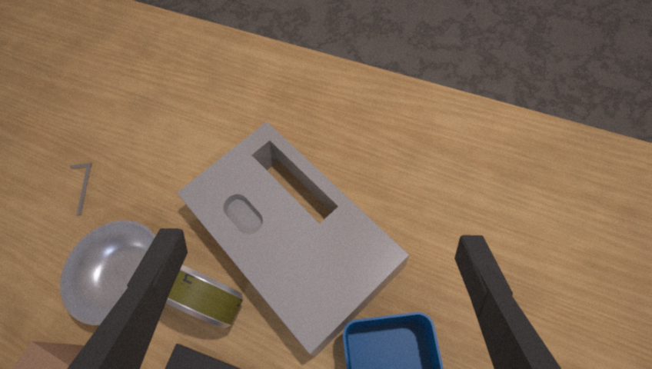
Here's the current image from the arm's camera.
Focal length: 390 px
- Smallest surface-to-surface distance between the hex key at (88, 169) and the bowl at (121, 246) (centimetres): 6.2
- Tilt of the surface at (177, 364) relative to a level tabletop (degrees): 0
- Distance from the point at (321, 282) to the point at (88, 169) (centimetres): 34.8
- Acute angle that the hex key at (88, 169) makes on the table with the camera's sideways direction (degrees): 86
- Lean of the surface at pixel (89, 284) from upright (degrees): 48
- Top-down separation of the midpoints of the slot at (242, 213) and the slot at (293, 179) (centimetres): 6.4
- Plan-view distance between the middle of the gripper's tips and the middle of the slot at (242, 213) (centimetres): 14.6
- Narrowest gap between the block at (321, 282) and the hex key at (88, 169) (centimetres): 14.3
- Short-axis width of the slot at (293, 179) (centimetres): 2.7
